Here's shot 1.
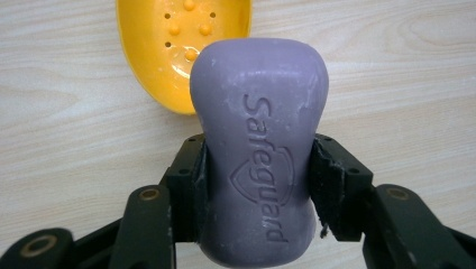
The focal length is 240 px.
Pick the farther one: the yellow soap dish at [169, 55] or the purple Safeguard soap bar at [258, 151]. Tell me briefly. The more distant is the yellow soap dish.
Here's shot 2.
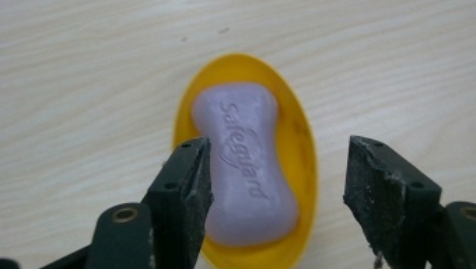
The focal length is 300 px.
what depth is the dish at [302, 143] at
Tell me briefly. Estimated at 17.4 centimeters.
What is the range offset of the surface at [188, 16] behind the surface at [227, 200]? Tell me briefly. The surface at [188, 16] is farther by 10.6 centimeters.
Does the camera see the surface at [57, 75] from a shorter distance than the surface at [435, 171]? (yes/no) No
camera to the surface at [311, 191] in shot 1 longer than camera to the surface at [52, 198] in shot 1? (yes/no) No
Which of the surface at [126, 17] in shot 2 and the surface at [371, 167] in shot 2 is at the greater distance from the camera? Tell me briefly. The surface at [126, 17] in shot 2 is more distant.
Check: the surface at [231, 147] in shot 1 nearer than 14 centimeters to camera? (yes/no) Yes
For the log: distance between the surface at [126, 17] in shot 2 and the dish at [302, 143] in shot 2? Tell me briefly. Around 18.6 centimeters.
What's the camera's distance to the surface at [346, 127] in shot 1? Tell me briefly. I'd estimate 20.5 centimeters.
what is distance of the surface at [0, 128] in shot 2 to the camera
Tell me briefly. That's 23.4 centimeters.
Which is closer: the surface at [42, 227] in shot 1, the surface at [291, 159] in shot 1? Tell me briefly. The surface at [291, 159] in shot 1, I think.
